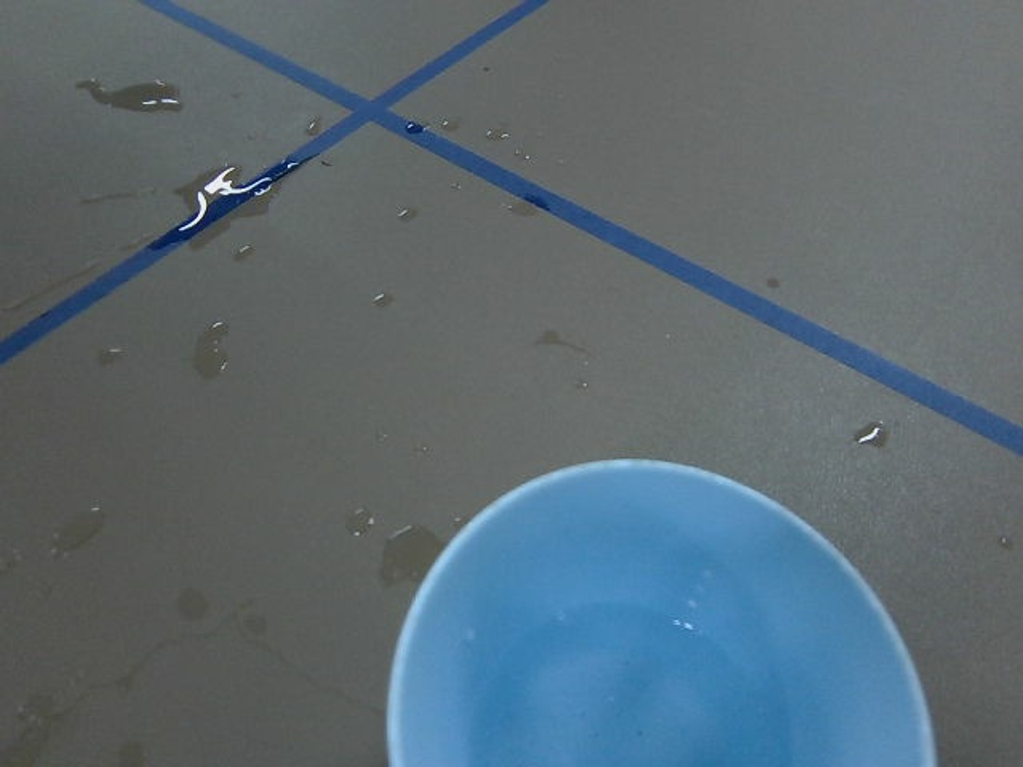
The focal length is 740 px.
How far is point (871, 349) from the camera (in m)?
0.246
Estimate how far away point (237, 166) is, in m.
0.310
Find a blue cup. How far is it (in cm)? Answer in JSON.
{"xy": [630, 614], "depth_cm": 17.1}
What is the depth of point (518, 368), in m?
0.246
